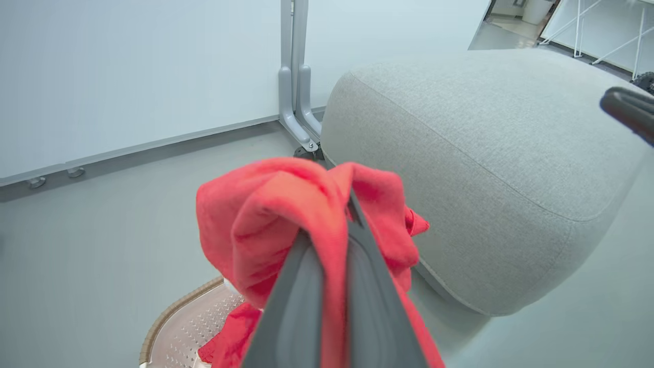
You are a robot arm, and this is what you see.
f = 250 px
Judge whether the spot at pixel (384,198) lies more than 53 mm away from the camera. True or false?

true

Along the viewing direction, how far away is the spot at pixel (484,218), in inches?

~14.1 in

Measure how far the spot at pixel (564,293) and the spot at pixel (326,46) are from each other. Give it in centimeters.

~92.6 cm

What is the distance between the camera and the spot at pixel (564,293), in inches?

~22.8 in

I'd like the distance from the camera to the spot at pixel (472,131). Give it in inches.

~15.6 in

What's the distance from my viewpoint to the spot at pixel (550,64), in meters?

~0.724 m

